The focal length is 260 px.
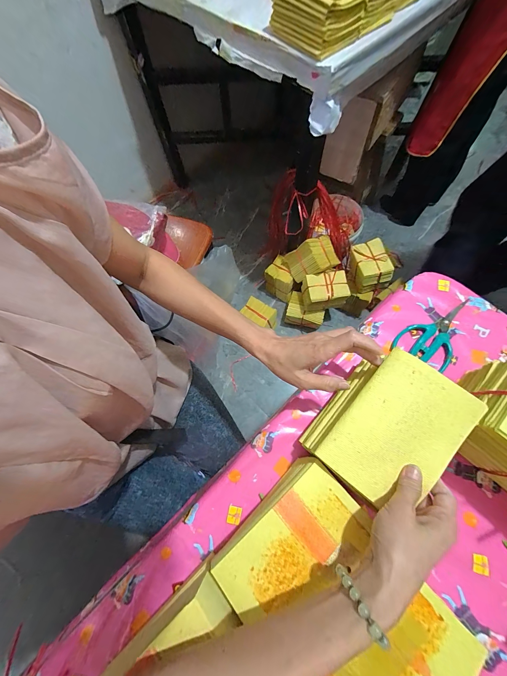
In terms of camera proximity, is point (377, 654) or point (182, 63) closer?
point (377, 654)

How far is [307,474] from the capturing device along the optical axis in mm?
308

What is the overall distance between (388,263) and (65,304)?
1074 millimetres

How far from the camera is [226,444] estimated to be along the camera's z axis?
59.3 cm

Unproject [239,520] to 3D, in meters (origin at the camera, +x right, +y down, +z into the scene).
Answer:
(-0.019, 0.247, 0.356)

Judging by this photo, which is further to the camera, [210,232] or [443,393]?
[210,232]

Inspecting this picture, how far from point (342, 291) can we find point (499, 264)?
22.88 inches

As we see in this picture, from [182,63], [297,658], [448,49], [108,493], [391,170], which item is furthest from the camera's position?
[391,170]

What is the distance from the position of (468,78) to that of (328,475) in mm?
1220

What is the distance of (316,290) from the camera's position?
41.37 inches

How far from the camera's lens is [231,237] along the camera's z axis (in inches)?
54.95

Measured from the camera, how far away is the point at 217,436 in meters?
0.586

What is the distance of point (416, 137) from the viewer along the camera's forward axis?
1025 millimetres

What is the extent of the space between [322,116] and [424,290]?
1.632ft

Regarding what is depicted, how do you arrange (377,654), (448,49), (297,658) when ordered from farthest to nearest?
(448,49), (377,654), (297,658)

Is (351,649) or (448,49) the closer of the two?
(351,649)

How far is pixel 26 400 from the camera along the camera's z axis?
17.6 cm

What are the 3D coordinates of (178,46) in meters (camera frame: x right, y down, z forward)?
(-0.302, -1.172, 1.057)

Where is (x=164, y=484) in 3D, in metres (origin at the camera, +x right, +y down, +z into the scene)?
(-0.184, 0.303, 0.545)

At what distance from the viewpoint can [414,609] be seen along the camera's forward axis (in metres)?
0.263

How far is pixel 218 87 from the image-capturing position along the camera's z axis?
1151 mm

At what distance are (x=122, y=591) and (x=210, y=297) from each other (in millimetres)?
394

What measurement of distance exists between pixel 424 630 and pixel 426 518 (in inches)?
4.55
